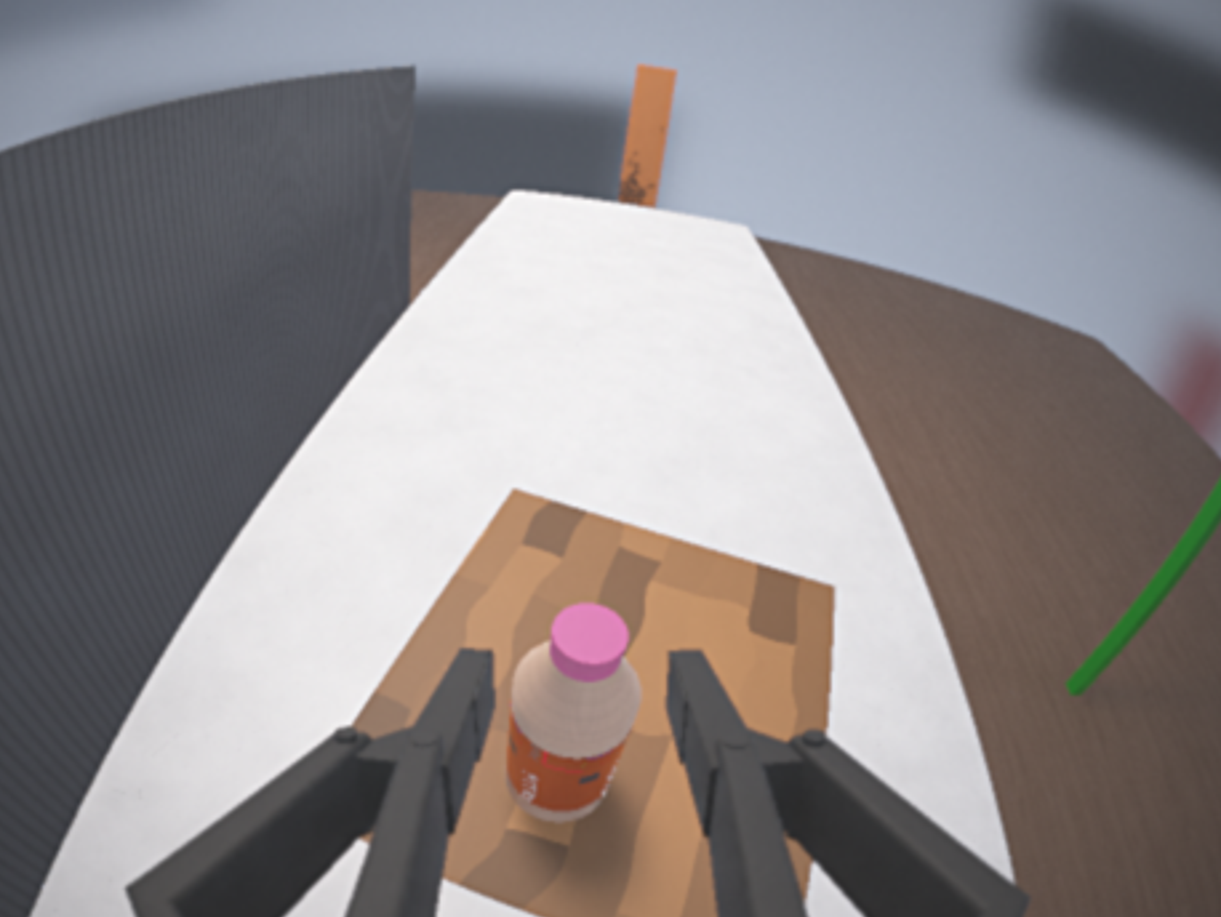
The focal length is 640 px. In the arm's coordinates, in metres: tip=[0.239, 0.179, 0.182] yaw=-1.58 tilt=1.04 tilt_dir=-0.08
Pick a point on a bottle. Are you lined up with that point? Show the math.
Bottle: at (571, 715)
Going straight down, the gripper lands at: (531, 881)
Offset right in the image: about 0.008 m
Offset up in the image: about 0.042 m
Image right, in the arm's axes = (cos(yaw), sin(yaw)) = (cos(-1.58), sin(-1.58)) = (-0.009, -1.000)
Image up, in the arm's axes = (-sin(yaw), cos(yaw)) = (1.000, -0.009)
Move = offset right * image right + offset up * image up = 0.008 * (-0.009, -1.000) + 0.042 * (1.000, -0.009) = (0.042, -0.008) m
Goal = tip + move = (0.239, 0.179) + (0.042, -0.008) = (0.281, 0.171) m
Length of the move = sqrt(0.042^2 + (-0.008)^2) = 0.043 m
Lined up (within 0.02 m)? 0.043 >= 0.02, so no
